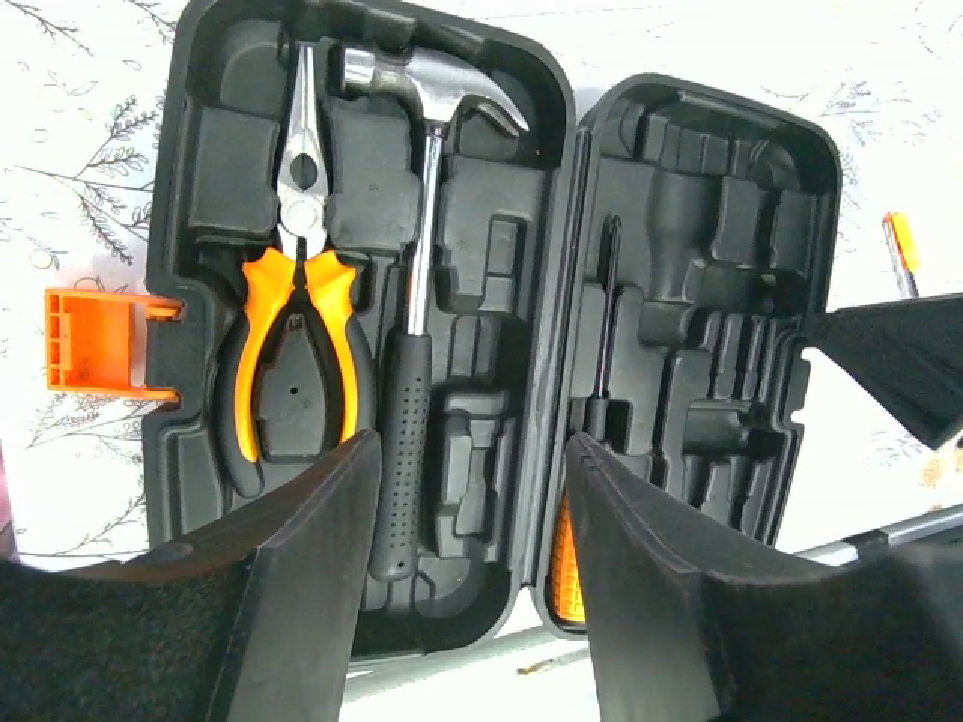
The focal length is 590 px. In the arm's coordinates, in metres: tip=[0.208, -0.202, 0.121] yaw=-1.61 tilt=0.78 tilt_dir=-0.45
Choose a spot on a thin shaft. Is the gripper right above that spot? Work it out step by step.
Thin shaft: pixel (419, 277)
Where the gripper would land: (389, 376)
Error right in the image ≈ 0.012 m
Error up in the image ≈ 0.039 m
Image right, in the arm's axes = (cos(yaw), sin(yaw)) = (cos(-1.61), sin(-1.61)) = (-0.039, -0.999)
Image up, in the arm's axes = (-sin(yaw), cos(yaw)) = (0.999, -0.039)
Move = error right * image right + error up * image up = 0.012 * (-0.039, -0.999) + 0.039 * (0.999, -0.039) = (0.038, -0.014) m
New position = tip + move = (0.208, -0.202) + (0.038, -0.014) = (0.246, -0.216) m
Distance to move = sqrt(0.038^2 + (-0.014)^2) = 0.040 m
Lined up (within 0.02 m)? 0.040 >= 0.02, so no
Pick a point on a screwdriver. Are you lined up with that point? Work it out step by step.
Screwdriver: pixel (566, 587)
Where the gripper would land: (389, 376)
Error right in the image ≈ 0.077 m
Error up in the image ≈ -0.103 m
Image right, in the arm's axes = (cos(yaw), sin(yaw)) = (cos(-1.61), sin(-1.61)) = (-0.039, -0.999)
Image up, in the arm's axes = (-sin(yaw), cos(yaw)) = (0.999, -0.039)
Move = error right * image right + error up * image up = 0.077 * (-0.039, -0.999) + (-0.103) * (0.999, -0.039) = (-0.106, -0.073) m
New position = tip + move = (0.208, -0.202) + (-0.106, -0.073) = (0.102, -0.275) m
Distance to move = sqrt((-0.106)^2 + (-0.073)^2) = 0.129 m
Lined up (within 0.02 m)? 0.129 >= 0.02, so no
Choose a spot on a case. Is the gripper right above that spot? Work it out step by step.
Case: pixel (719, 184)
Where the gripper would land: (389, 376)
Error right in the image ≈ 0.161 m
Error up in the image ≈ 0.081 m
Image right, in the arm's axes = (cos(yaw), sin(yaw)) = (cos(-1.61), sin(-1.61)) = (-0.039, -0.999)
Image up, in the arm's axes = (-sin(yaw), cos(yaw)) = (0.999, -0.039)
Move = error right * image right + error up * image up = 0.161 * (-0.039, -0.999) + 0.081 * (0.999, -0.039) = (0.075, -0.164) m
New position = tip + move = (0.208, -0.202) + (0.075, -0.164) = (0.283, -0.366) m
Distance to move = sqrt(0.075^2 + (-0.164)^2) = 0.180 m
Lined up (within 0.02 m)? 0.180 >= 0.02, so no
